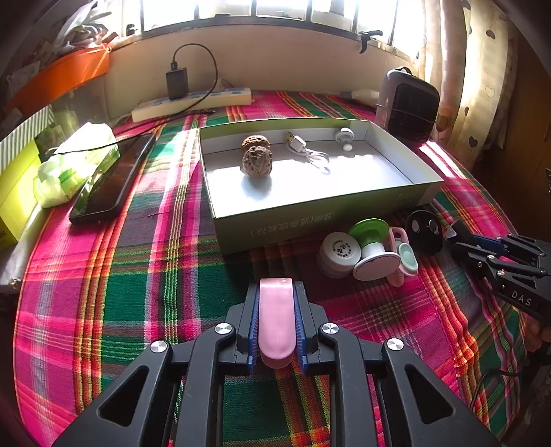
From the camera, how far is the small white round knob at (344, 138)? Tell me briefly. 250 mm from the camera.
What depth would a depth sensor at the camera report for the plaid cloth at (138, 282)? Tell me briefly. Maybe 125 mm.
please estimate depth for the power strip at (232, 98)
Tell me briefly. Around 352 mm.
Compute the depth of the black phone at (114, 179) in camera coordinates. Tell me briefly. It's 184 mm away.
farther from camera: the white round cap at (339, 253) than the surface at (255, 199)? No.
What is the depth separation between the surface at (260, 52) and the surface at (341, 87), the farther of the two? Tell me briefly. 104 mm more distance.
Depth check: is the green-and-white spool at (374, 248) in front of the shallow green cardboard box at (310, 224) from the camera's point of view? Yes.
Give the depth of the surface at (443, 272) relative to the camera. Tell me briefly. Around 146 mm.
